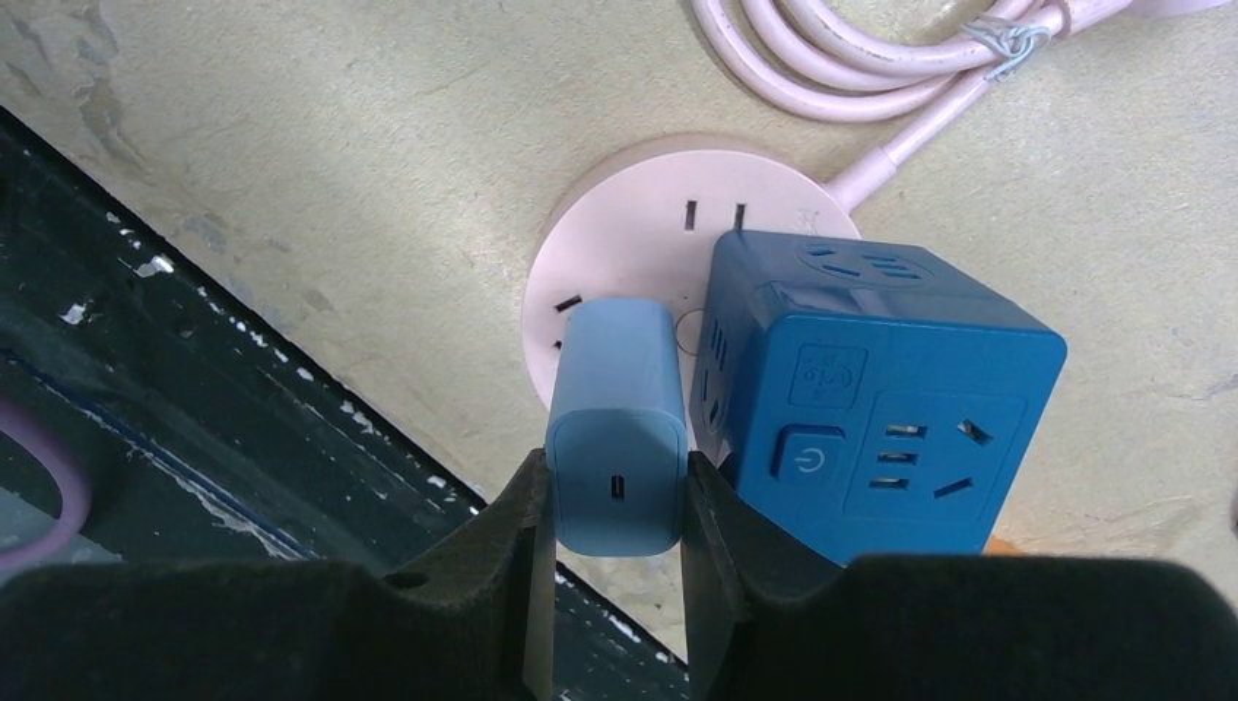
(1) After turning this image a quarter turn counterclockwise, is the dark-blue cube socket below or above the round pink power strip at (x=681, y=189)?
Solution: above
(2) To centre the dark-blue cube socket in a zoomed-in view, which direction should the image itself be dragged, right or left?
Solution: left
